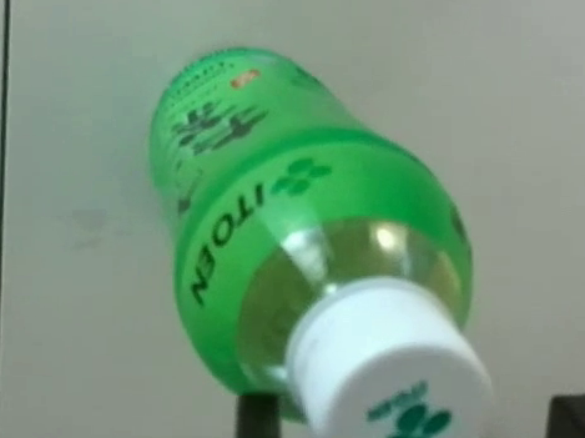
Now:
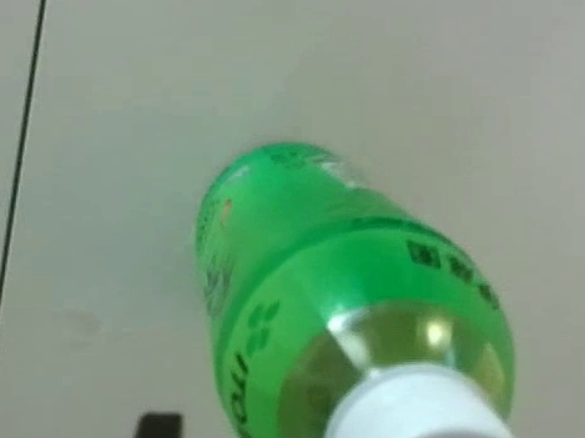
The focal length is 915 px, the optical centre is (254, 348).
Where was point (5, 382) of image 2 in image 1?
[16, 293]
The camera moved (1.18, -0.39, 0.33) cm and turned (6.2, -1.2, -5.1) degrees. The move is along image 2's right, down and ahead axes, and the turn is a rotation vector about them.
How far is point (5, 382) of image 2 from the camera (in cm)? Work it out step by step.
Same point in image 1: (16, 293)
Lens distortion: small
Corrected for the turn = (16, 293) rotated by (-6.2, 1.2, 5.1) degrees = (38, 372)
Disparity in x = 38 − 5 = 33 px
Pixels from centre = 38 − 254 = -216 px
Depth = (focal length × move right − pixels from centre × move ahead) / disparity = (915 × 1.18 − (-216) × 0.33) / 33 = (1079.7 − (-71.28)) / 33 = 1150.98 / 33 = 34.9 cm
